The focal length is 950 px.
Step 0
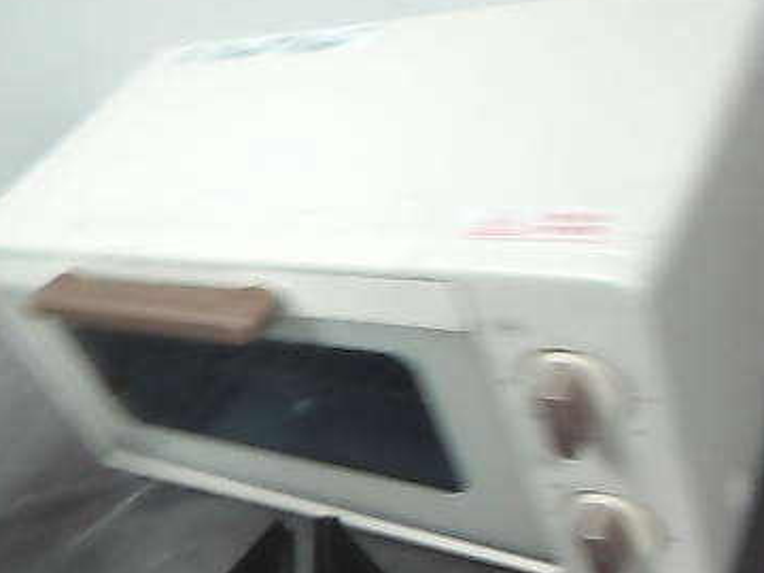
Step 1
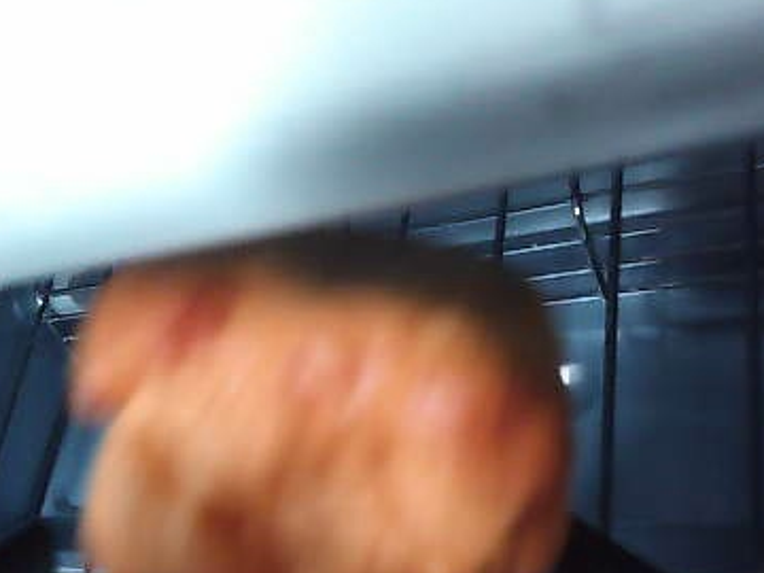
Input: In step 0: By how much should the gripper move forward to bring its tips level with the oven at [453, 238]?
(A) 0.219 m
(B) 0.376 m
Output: A
